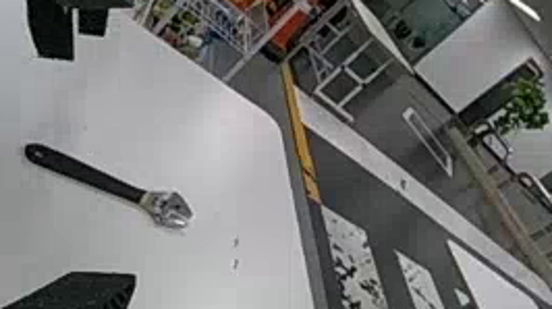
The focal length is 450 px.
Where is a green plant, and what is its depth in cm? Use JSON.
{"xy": [526, 115], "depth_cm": 697.2}
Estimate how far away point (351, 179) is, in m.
3.180
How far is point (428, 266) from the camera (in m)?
3.179
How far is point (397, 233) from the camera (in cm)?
313.6
